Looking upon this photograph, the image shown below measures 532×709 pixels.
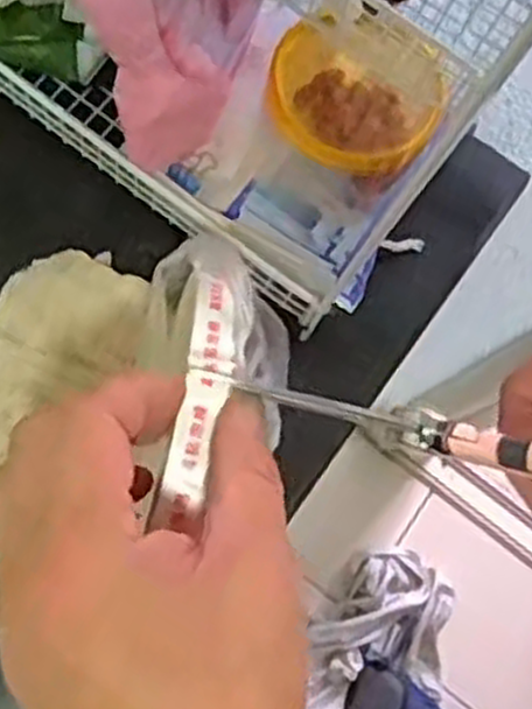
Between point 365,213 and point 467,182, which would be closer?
point 365,213

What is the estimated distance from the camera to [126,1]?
15.10 inches

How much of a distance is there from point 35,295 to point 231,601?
0.810 ft

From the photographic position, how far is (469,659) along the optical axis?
1250 mm

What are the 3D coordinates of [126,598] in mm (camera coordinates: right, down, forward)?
(-39, 67, 261)

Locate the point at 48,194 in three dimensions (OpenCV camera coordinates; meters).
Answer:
(-0.129, -0.095, 0.521)

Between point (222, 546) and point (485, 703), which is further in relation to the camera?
point (485, 703)

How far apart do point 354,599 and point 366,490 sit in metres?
0.153

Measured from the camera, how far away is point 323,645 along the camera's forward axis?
1214 mm

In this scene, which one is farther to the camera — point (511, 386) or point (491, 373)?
point (491, 373)

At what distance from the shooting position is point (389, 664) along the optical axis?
1232 millimetres

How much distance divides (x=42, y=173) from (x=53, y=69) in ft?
0.258

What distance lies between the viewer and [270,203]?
0.477 m

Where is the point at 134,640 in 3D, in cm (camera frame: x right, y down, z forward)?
(-3.6, 7.7, 25.8)

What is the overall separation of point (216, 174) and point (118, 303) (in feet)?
0.286

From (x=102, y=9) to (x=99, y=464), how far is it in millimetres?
213

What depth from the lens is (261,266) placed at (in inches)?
18.04

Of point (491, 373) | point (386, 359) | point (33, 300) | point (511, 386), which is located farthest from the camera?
point (491, 373)

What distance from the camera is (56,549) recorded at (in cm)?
26.5

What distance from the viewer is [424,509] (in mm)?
1309

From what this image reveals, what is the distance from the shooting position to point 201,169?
1.588 feet

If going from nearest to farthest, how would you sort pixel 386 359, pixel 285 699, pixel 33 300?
1. pixel 285 699
2. pixel 33 300
3. pixel 386 359

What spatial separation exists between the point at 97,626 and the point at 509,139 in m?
0.436
